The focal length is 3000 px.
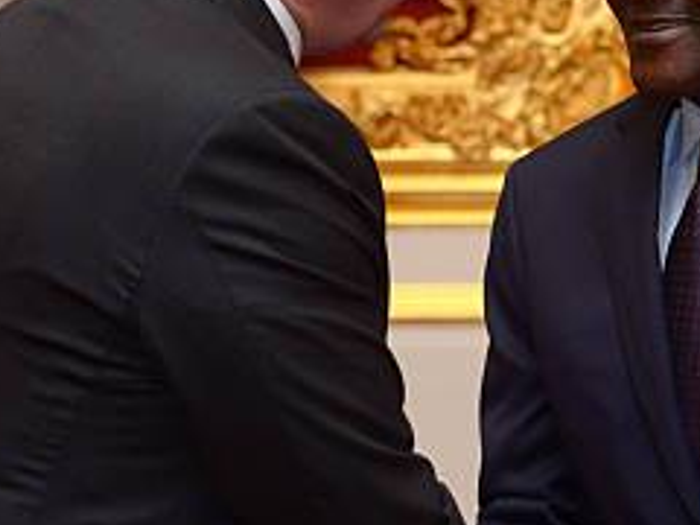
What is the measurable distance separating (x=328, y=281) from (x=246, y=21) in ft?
0.82

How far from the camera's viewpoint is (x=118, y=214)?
88.9 inches

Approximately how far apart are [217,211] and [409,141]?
11.5 feet

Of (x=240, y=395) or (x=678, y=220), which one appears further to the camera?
(x=678, y=220)

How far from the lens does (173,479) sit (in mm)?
2282

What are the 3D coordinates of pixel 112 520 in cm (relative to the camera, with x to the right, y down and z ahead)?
(-18, 19, 226)

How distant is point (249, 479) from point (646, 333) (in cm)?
66

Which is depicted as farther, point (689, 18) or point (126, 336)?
point (689, 18)

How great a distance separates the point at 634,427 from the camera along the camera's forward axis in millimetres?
2800

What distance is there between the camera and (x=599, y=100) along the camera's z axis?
5725 millimetres

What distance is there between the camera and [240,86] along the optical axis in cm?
228

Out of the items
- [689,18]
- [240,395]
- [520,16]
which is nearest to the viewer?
[240,395]

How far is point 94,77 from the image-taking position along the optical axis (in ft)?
7.60

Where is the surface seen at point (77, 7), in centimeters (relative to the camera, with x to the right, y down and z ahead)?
(-22, -20, 240)

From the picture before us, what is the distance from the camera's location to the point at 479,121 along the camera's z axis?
18.8 feet

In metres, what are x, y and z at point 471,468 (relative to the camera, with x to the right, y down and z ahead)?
(0.23, 0.39, 5.63)

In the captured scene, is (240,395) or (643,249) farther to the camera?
(643,249)

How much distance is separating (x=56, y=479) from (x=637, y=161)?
34.4 inches

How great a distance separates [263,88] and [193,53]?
0.24 ft

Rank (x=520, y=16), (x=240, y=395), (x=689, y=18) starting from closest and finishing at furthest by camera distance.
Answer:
(x=240, y=395)
(x=689, y=18)
(x=520, y=16)

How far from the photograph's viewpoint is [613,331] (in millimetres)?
2849

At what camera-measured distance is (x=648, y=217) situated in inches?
113

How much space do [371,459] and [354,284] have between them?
0.44 feet
